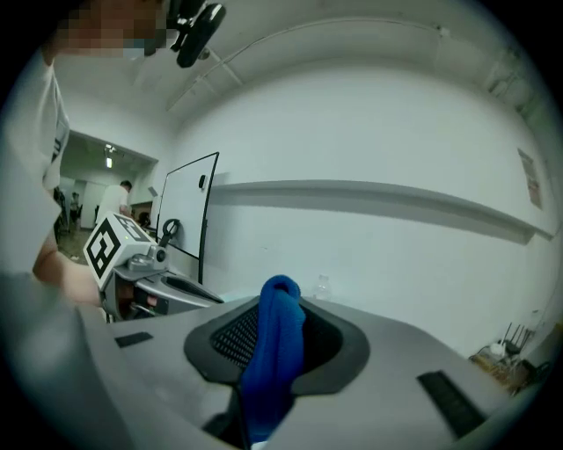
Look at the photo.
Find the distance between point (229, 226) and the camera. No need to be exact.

1.23 m

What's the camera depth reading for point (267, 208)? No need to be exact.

1.06 m

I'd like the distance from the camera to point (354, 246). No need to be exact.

0.78 m

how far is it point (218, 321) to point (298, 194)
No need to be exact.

0.96 m

